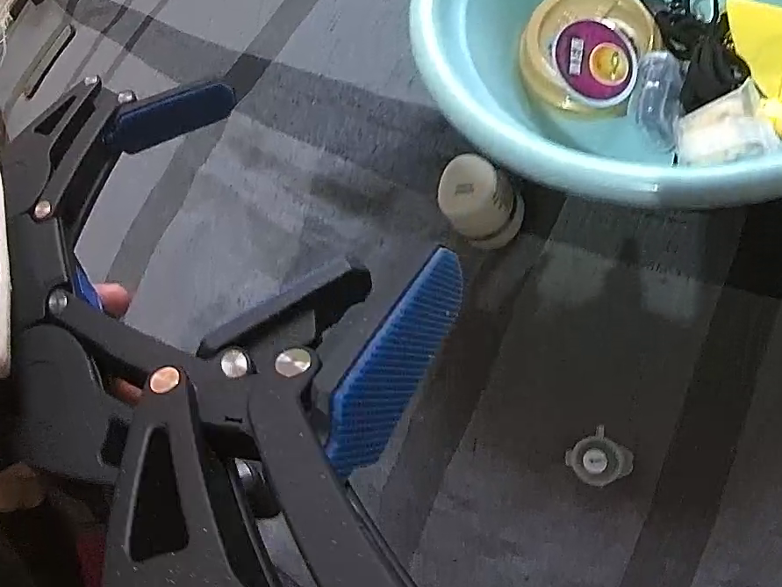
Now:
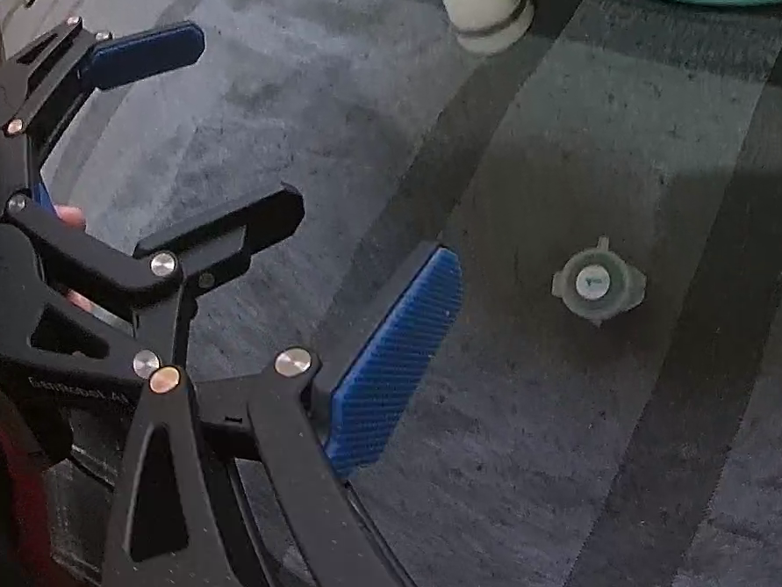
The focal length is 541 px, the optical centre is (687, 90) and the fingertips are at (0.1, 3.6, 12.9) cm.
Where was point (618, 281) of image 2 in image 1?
[613, 460]
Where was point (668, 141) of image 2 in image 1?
[644, 345]
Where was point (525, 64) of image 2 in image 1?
[522, 266]
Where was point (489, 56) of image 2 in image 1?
[491, 251]
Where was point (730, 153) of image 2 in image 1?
[693, 352]
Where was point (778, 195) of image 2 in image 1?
[732, 382]
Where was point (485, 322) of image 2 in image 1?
[517, 478]
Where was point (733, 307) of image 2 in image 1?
[698, 470]
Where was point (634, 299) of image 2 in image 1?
[625, 470]
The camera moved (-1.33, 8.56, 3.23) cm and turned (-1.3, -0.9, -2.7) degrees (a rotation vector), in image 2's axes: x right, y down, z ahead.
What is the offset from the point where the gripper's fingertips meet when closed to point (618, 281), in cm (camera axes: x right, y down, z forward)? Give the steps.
In image 1: (613, 460)
Lens distortion: too large to triangulate
Depth by eye ~ 14.8 cm
Right of the camera ~ -2.0 cm
Down from the camera ~ 5.5 cm
From the fingertips = (right, down, depth) - fingertips = (-2.0, 5.5, 14.8) - (0.1, 3.6, 12.9) = (-2.1, 1.9, 1.9) cm
Would the fingertips close on that exact spot? no
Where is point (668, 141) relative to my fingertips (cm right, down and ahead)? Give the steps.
In image 1: (644, 345)
Lens distortion: too large to triangulate
Depth by eye ~ 18.9 cm
Right of the camera = (x - centre x) * depth / focal length = (668 - 687) * 18.9 / 541 = -0.7 cm
Down from the camera = (y - centre y) * depth / focal length = (141 - 90) * 18.9 / 541 = 1.8 cm
From the fingertips = (right, down, depth) - fingertips = (-0.7, 1.8, 18.9) - (0.1, 3.6, 12.9) = (-0.8, -1.8, 6.0) cm
Would the fingertips close on that exact spot? no
